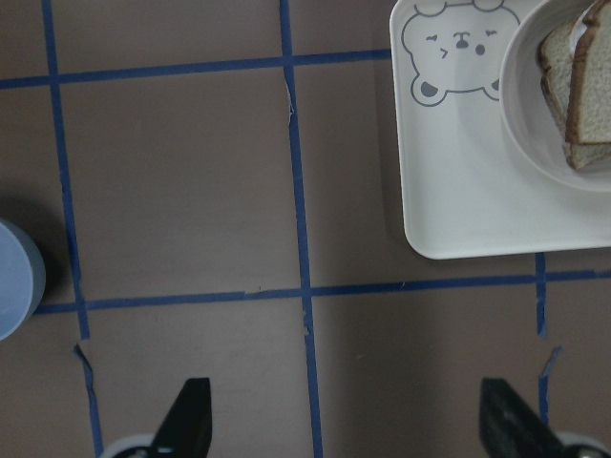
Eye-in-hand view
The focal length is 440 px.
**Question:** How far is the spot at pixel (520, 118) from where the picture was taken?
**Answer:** 44.2 cm

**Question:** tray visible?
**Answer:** yes

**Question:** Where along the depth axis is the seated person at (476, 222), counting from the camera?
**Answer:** seated person not visible

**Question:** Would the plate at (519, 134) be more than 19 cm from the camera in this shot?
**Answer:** yes

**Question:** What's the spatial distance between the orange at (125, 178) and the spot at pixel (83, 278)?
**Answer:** orange not visible

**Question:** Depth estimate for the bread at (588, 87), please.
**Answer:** 36.8 cm

